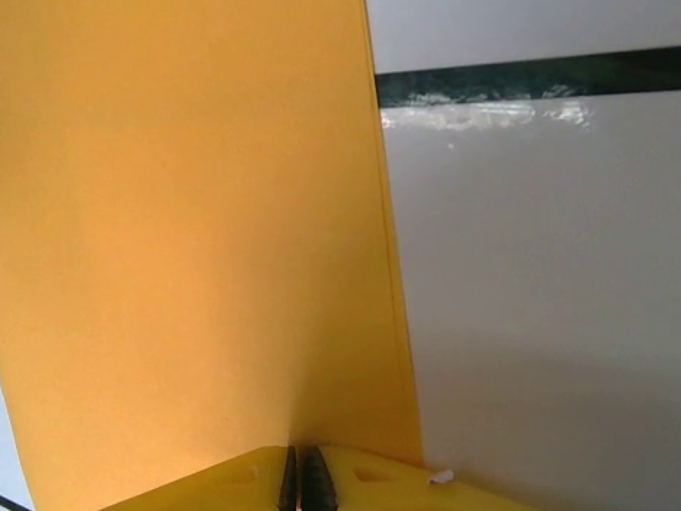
<question>Which object, the spot at pixel column 90, row 64 or the spot at pixel column 64, row 352, has more distance to the camera?</question>
<answer>spot at pixel column 64, row 352</answer>
<question>Find the distance between the spot at pixel column 337, row 449 and the camera. Use cm. Leave out the unit.</question>
<answer>8.5</answer>
<question>Camera distance of the spot at pixel column 31, row 442 (cm)? Leave out the unit.</question>
<answer>13.2</answer>
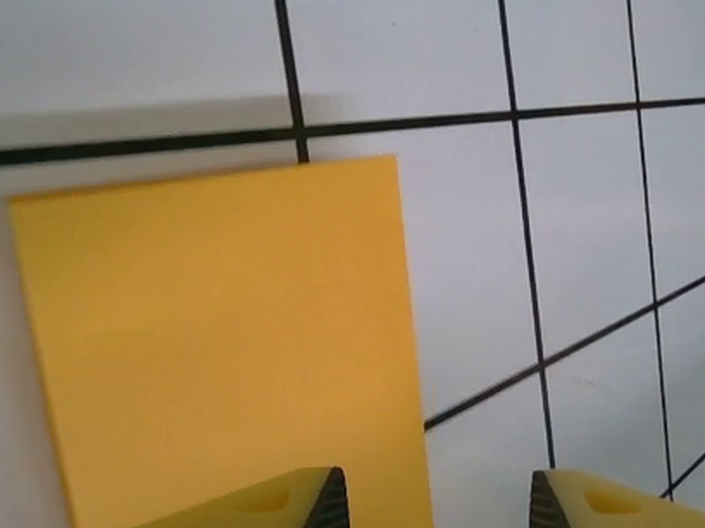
<question>Which object, the spot at pixel column 328, row 482 or the spot at pixel column 433, row 157, has more distance to the camera?</question>
<answer>spot at pixel column 433, row 157</answer>
<question>Find the distance between the spot at pixel column 95, row 449 and the camera. Use cm. Leave out the unit.</question>
<answer>14.7</answer>
<question>Camera distance of the spot at pixel column 7, row 223 (cm)? Leave out the unit.</question>
<answer>15.0</answer>
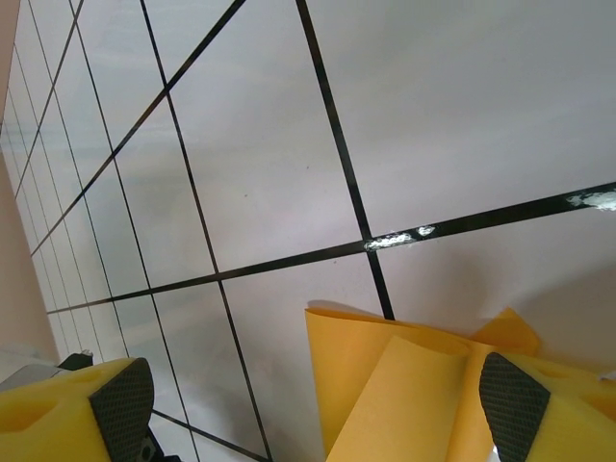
<question>Which object, the spot at pixel column 250, row 202 or the spot at pixel column 322, row 151, has more distance to the camera?</question>
<answer>spot at pixel column 250, row 202</answer>
<question>Find the distance between the spot at pixel column 95, row 230 and the camera. Use cm. Leave out the unit.</question>
<answer>33.6</answer>
<question>Camera distance of the spot at pixel column 525, row 181 (cm)? Leave out the unit.</question>
<answer>8.6</answer>
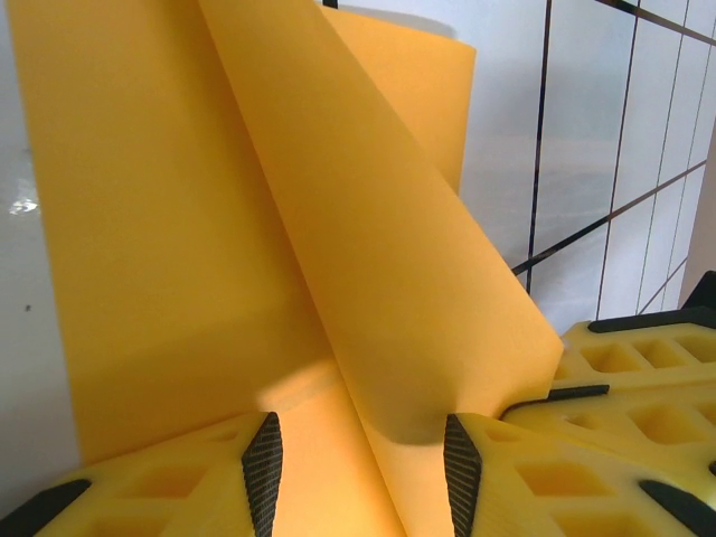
<question>Which object, the spot at pixel column 667, row 130 or the spot at pixel column 238, row 309, has more distance to the camera?</question>
<answer>spot at pixel column 667, row 130</answer>
<question>Find the distance between the spot at pixel column 650, row 125 and the camera. Use cm. Leave out the unit.</question>
<answer>26.6</answer>
<question>Camera distance of the spot at pixel column 329, row 115 (cm)? Leave out the unit.</question>
<answer>7.3</answer>
